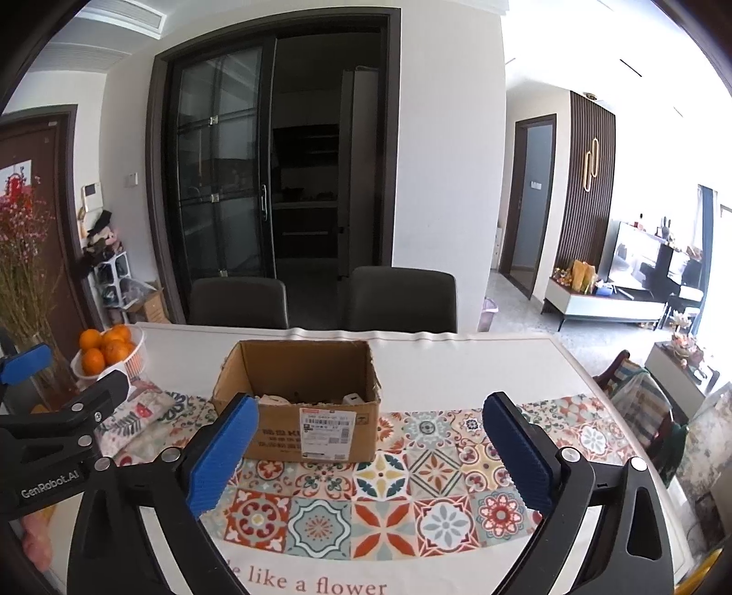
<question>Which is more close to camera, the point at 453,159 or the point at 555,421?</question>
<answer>The point at 555,421</answer>
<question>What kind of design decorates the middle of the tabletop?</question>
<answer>It has a patchwork of colourful square tiles with floral and geometric motifs.</answer>
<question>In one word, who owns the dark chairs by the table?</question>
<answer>Unknown</answer>
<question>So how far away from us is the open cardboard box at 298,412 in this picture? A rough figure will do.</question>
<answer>About 348 millimeters</answer>
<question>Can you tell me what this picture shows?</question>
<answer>A robot gripper with blue pads reaches over a dining table in a home, with an open box and a basket of orange fruit on it.</answer>
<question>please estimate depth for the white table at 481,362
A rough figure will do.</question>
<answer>About 677 millimeters</answer>
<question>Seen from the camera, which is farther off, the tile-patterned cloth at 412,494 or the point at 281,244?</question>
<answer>The point at 281,244</answer>
